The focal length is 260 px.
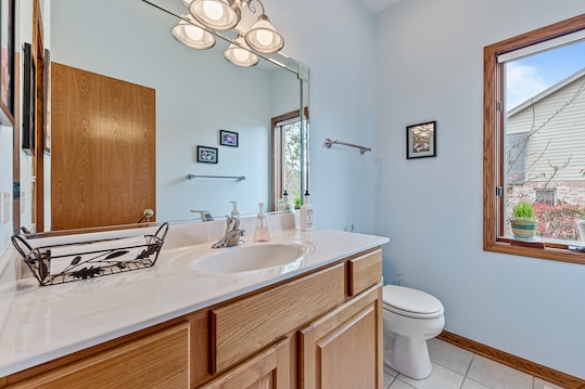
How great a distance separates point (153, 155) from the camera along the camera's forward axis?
3.60 feet

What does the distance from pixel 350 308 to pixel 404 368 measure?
85 centimetres

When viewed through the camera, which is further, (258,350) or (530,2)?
(530,2)

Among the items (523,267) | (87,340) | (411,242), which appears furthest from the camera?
(411,242)

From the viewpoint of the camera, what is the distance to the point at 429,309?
1.44 m

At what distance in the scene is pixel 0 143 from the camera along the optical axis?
69cm

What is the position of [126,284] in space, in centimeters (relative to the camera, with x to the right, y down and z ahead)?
(-42, 23, 71)

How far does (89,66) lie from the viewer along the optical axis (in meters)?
0.94

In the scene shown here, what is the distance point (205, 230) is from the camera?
1.21 metres

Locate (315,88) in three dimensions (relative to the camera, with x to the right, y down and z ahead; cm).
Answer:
(16, -71, 170)

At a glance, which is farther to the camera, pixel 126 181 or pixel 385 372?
pixel 385 372

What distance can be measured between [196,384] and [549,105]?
2.23 m

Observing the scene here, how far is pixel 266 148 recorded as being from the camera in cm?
149

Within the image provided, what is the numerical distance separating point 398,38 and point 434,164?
111 centimetres

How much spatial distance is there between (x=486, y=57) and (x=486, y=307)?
5.45 feet

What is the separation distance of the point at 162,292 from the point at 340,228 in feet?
4.69

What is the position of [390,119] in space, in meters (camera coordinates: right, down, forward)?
(0.84, -0.64, 2.12)

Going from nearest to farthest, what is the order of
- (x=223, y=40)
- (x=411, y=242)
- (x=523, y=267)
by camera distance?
(x=223, y=40) → (x=523, y=267) → (x=411, y=242)

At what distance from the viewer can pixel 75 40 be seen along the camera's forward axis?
0.91 metres

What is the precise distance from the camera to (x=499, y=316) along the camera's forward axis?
5.29 feet

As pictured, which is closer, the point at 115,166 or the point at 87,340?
the point at 87,340

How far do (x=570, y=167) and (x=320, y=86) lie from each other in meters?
1.59

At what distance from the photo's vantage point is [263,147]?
1.48 metres
